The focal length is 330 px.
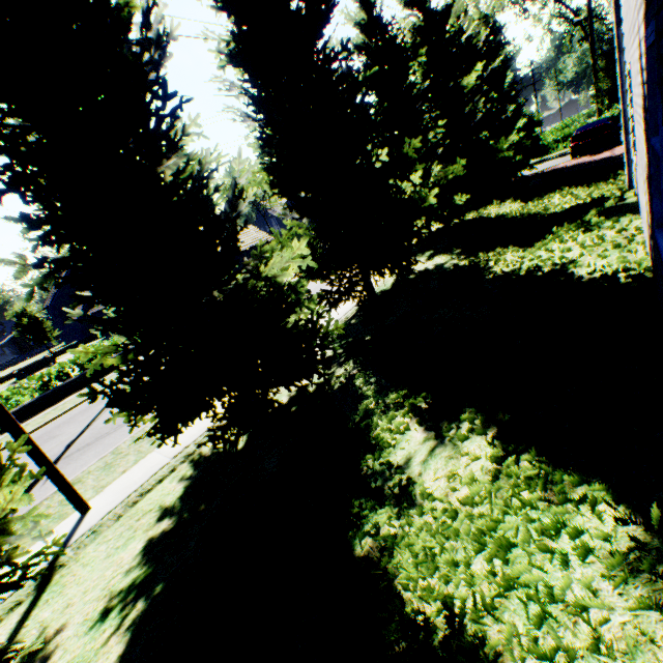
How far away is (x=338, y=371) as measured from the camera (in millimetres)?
7691

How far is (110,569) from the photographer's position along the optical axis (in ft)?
17.6

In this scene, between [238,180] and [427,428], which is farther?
[238,180]

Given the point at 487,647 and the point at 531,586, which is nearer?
the point at 487,647

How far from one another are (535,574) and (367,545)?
163 cm

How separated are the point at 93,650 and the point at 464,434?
5038 mm

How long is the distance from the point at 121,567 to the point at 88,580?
659mm

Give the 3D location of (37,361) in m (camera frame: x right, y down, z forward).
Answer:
(-34.00, 3.42, 38.38)

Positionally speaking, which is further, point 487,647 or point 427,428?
point 427,428

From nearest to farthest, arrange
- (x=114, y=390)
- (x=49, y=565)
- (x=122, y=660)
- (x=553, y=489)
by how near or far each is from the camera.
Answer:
(x=553, y=489)
(x=122, y=660)
(x=114, y=390)
(x=49, y=565)

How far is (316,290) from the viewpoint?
62.6ft

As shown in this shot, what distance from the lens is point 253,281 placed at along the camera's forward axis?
22.0 ft

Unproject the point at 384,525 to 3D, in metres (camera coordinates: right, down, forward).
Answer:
(0.50, 1.82, 3.10)

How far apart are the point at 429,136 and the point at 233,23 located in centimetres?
789

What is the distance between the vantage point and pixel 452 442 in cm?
327

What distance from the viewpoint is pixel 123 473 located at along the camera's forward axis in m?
7.93

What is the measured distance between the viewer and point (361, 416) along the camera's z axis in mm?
5016

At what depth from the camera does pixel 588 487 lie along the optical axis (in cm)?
223

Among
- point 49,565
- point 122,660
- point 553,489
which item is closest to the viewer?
point 553,489

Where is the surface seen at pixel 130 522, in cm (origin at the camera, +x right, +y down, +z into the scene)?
(-384, 364, 631)

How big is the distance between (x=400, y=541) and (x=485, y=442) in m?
1.14

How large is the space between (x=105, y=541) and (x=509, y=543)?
710cm

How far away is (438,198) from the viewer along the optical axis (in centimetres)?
1309
